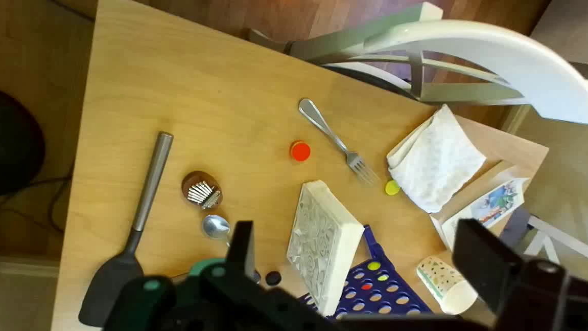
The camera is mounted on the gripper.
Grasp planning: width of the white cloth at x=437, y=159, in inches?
approximately 6.0 in
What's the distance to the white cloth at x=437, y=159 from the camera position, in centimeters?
approximately 70.1 cm
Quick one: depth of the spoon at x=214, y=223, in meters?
approximately 0.626 m
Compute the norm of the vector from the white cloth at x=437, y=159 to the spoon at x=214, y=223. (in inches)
approximately 16.7 in
